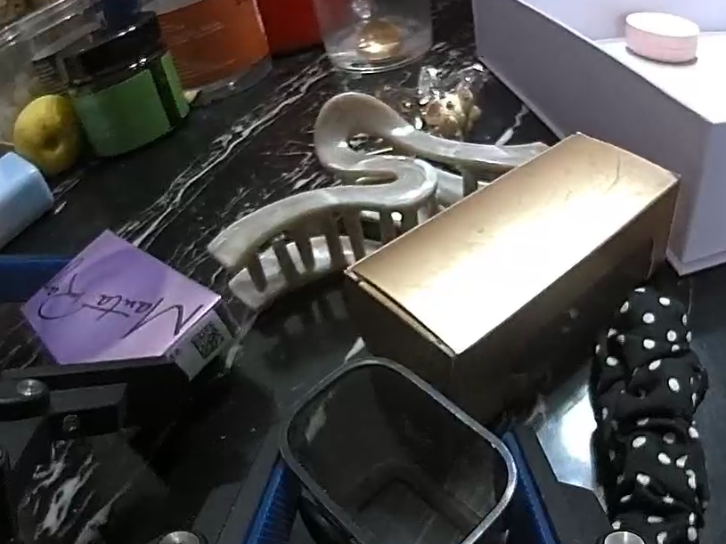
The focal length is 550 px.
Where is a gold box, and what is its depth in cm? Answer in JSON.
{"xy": [512, 256], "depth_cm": 13.9}
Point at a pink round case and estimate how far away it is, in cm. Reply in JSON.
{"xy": [661, 36], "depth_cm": 28.6}
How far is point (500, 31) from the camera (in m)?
0.284
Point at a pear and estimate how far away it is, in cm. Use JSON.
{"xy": [44, 132], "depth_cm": 28.8}
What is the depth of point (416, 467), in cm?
13.1
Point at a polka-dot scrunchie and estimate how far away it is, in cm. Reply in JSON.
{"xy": [650, 399], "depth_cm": 11.7}
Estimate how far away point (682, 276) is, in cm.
17.6
